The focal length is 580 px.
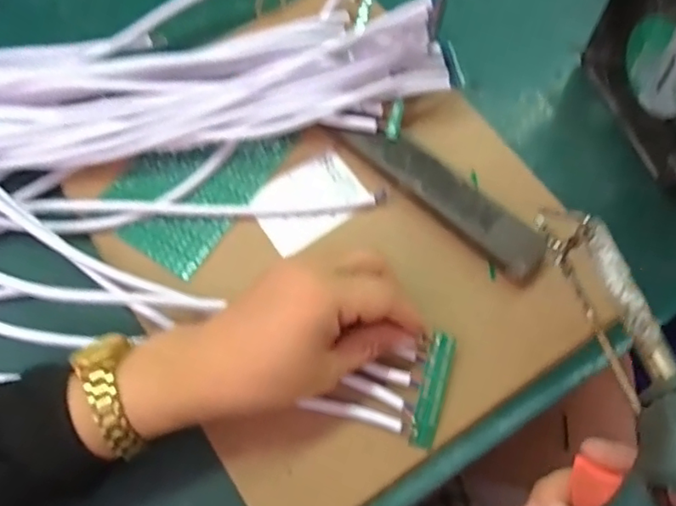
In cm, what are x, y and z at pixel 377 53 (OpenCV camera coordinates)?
(2.4, -12.2, 35.2)

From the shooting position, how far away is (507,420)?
31.0 centimetres

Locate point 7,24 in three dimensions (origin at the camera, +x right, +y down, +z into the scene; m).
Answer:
(-0.250, -0.174, 0.451)

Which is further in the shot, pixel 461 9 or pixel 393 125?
pixel 461 9

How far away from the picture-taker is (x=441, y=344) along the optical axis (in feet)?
1.075

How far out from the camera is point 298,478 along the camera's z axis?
31.5 cm

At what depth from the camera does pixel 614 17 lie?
36.6cm

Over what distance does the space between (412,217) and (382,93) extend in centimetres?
8.3

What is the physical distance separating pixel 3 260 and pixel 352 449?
0.261 m

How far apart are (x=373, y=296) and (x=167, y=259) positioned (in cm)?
15.1

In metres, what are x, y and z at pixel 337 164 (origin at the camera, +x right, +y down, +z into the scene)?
(0.000, -0.059, 0.385)

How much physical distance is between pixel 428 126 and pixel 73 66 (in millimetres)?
244

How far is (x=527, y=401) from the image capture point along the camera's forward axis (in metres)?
0.316

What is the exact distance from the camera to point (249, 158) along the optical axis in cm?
38.8

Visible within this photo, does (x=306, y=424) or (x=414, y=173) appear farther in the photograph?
(x=414, y=173)

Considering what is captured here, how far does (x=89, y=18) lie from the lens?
46.2cm

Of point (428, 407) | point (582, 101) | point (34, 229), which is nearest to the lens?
point (428, 407)

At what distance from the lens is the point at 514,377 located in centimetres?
34.2

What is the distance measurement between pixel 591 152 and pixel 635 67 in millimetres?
66

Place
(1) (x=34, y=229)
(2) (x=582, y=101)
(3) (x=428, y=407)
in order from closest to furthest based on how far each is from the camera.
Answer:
(3) (x=428, y=407)
(1) (x=34, y=229)
(2) (x=582, y=101)

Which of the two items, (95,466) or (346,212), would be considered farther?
(346,212)

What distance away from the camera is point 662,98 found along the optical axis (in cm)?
34.3

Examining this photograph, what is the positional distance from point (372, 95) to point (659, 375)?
0.231 meters
